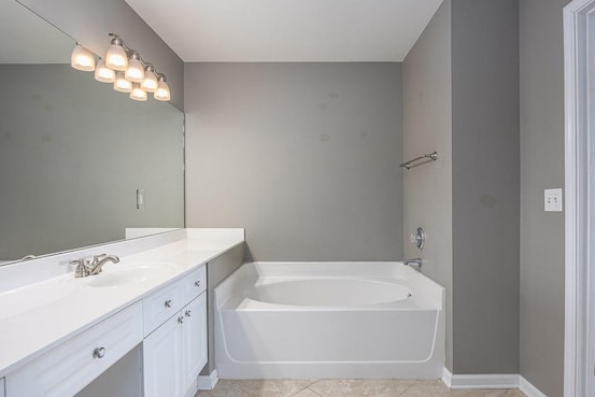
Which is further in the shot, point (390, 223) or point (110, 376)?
point (390, 223)

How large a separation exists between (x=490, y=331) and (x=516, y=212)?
0.74 metres

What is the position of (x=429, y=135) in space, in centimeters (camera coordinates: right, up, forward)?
(94, 45, 215)

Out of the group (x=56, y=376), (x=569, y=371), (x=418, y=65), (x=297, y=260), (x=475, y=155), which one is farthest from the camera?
(x=297, y=260)

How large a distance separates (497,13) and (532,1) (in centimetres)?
17

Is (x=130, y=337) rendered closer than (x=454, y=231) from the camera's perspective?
Yes

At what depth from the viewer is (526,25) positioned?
1.74 metres

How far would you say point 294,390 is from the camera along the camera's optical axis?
1.87m

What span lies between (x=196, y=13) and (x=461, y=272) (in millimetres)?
2337

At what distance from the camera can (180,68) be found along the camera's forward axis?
2.73 m

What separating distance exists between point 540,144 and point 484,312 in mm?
1017

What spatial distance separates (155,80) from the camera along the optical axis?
220cm

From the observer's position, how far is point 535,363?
65.6 inches

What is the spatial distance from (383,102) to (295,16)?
1079 mm

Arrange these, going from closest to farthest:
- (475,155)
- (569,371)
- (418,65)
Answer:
(569,371) → (475,155) → (418,65)

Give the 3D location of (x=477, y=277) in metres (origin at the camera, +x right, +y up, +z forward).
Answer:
(1.08, -0.47, 1.81)

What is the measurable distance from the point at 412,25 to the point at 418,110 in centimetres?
59

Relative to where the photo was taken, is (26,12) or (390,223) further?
(390,223)

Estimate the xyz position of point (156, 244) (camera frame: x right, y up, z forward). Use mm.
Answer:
(-1020, -338, 2323)

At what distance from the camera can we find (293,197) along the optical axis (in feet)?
9.04

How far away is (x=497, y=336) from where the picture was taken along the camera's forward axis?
1.80 m

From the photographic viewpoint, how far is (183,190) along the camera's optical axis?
277cm

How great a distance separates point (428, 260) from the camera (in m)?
2.18
